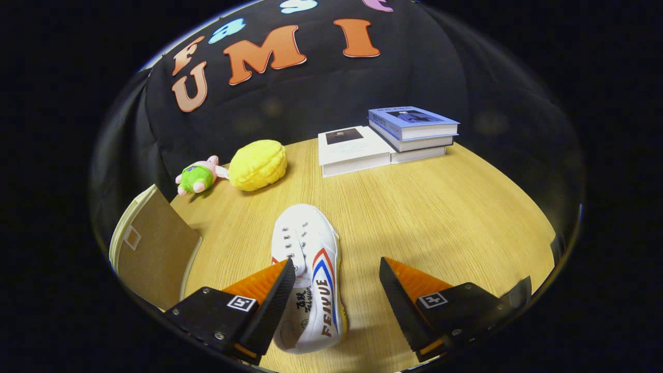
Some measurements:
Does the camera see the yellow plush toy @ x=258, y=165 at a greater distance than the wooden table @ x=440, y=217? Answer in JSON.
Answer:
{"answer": true}
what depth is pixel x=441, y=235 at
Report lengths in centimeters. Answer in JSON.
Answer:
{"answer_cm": 19.7}
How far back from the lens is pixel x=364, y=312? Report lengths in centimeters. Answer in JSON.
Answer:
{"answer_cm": 14.2}
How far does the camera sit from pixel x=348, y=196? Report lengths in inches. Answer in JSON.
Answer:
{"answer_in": 12.3}
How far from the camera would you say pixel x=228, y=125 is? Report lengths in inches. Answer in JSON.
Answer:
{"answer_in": 25.1}
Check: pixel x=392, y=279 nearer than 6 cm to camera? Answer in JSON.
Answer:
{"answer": false}
